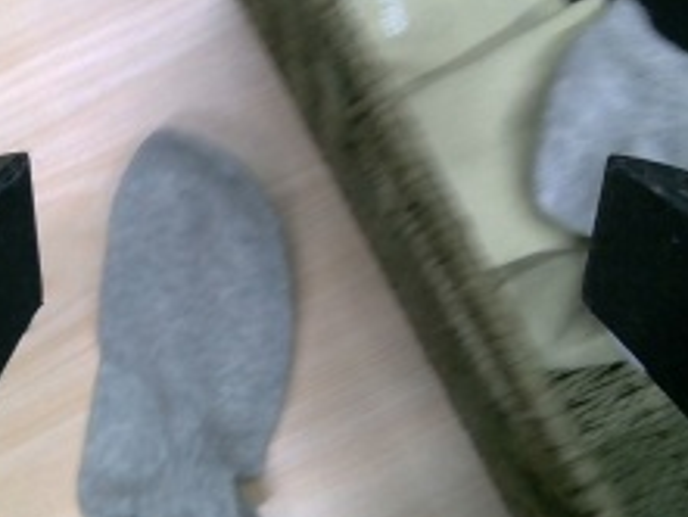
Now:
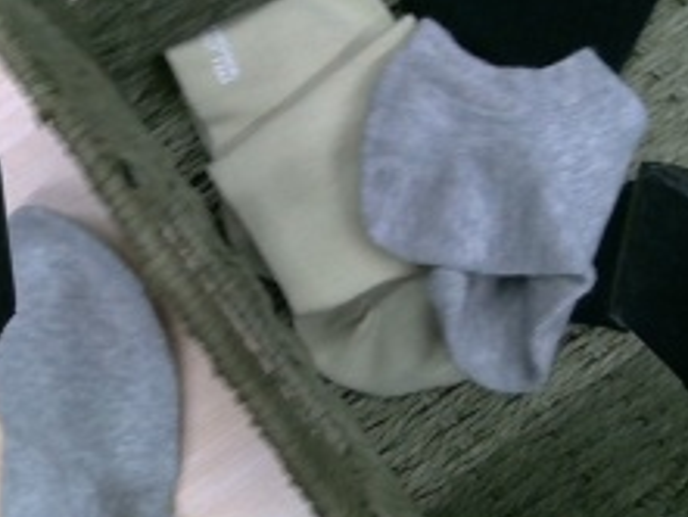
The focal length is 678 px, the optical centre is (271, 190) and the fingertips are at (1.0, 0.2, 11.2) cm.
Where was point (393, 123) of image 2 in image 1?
[574, 95]
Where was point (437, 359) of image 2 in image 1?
[569, 339]
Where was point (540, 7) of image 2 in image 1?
out of view
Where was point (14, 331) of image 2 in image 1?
[134, 256]
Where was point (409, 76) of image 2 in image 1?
[595, 51]
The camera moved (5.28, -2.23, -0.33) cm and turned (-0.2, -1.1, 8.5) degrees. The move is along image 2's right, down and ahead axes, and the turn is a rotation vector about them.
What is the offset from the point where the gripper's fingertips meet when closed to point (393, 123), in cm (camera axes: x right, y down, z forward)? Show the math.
Match in image 1: (574, 95)
Lens distortion: small
With the camera's turn undone = (574, 95) rotated by (0.2, 1.1, -8.5) degrees = (572, 47)
Disparity in x = 572 - 393 = 179 px
Pixels from centre = 572 - 271 = 301 px
Depth = (focal length × move right - pixels from centre × move ahead) / disparity = (678 × 5.28 - 301 × (-0.33)) / 179 = (3579.84 - (-99.33)) / 179 = 3679.17 / 179 = 20.6 cm
Right of the camera = (x - centre x) × depth / focal length = (393 - 271) × 20.6 / 678 = 3.7 cm
Down from the camera = (y - centre y) × depth / focal length = (123 - 190) × 20.6 / 678 = -2.0 cm
From the fingertips = (right, down, depth) - fingertips = (3.7, -2.0, 20.6) - (1.0, 0.2, 11.2) = (2.7, -2.2, 9.4) cm
If I closed now, would that point be between the fingertips? no
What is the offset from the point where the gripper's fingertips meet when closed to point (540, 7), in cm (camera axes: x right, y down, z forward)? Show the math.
Match in image 1: out of view, so can't triangulate
Depth ≈ 21.8 cm
Right of the camera = (x - centre x) × depth / focal length = (540 - 271) × 21.8 / 678 = 8.6 cm
Down from the camera = (y - centre y) × depth / focal length = (7 - 190) × 21.8 / 678 = -5.9 cm
From the fingertips = (right, down, depth) - fingertips = (8.6, -5.9, 21.8) - (1.0, 0.2, 11.2) = (7.6, -6.1, 10.6) cm
If I closed now, would that point be between the fingertips? no
